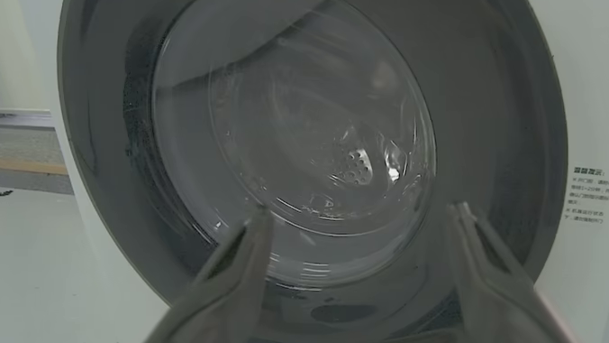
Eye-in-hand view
The door located at 313,103 sits 43.9cm from the camera.
The point at 535,171 appears at a camera distance of 30.0cm.
Taking depth into account, the point at 363,6 and the point at 93,277 are 104.9cm apart.
The distance from the camera to the point at 363,6 is 33.9cm.
Of the point at 161,192 and the point at 568,88, the one sitting further away is the point at 161,192.
The range offset of the point at 93,277 beyond the point at 607,85 is 84.6cm.
The estimated depth of the point at 533,162 from the camera is 29.9cm.
